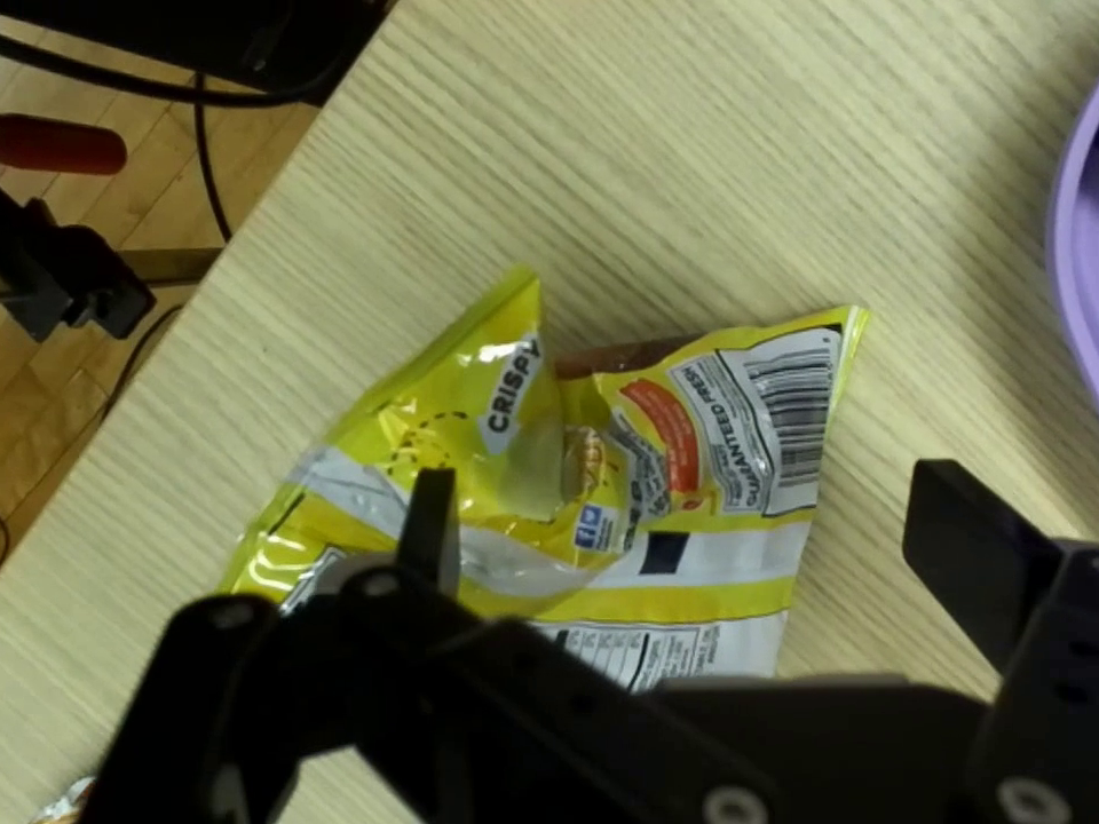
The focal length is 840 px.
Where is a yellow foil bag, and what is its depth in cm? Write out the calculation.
Location: (633, 453)
Endpoints: (354, 407), (812, 514)
Apparent size = √((812 − 354)² + (514 − 407)²) = 470 px
Actual size ≈ 10.7 cm
Depth = focal length × actual size / apparent size = 840 × 10.7 / 470 = 19.1 cm
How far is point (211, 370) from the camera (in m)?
0.253
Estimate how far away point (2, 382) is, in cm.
114.3
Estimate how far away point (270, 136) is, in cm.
100.4
